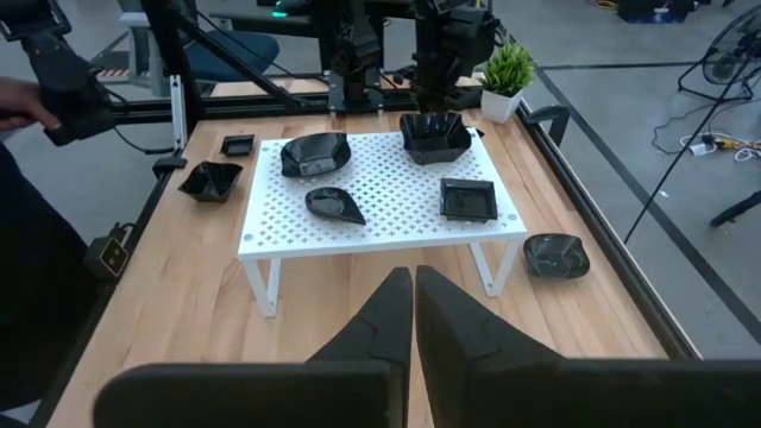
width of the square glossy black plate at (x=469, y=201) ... 6.2 cm.
